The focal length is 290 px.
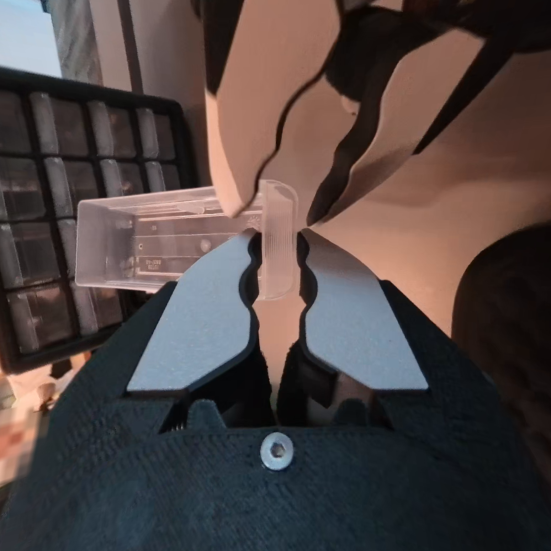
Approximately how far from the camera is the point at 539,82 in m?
0.123

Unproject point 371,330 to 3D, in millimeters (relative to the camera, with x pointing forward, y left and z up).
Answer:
(78, -26, -14)

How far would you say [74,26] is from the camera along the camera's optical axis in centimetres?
281.6

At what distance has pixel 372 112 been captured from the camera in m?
0.098

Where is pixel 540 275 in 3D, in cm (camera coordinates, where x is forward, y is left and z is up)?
(12.9, -12.1, 0.0)

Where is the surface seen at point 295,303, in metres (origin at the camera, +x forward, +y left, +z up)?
(0.281, -0.020, -0.025)

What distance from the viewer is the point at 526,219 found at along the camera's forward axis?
0.140 m

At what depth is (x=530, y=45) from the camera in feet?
0.390

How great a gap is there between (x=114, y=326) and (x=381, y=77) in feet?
1.074

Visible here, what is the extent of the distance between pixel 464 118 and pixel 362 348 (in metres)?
0.151

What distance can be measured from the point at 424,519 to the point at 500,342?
0.139 metres

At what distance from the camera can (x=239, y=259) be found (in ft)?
0.342

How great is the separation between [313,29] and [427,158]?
125 mm

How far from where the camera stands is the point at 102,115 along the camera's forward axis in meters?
0.289

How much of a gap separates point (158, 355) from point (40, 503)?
0.098 ft

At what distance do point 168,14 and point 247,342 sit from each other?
1.467ft

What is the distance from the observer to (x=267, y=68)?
77 mm

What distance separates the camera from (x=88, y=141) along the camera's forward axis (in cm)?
29.0
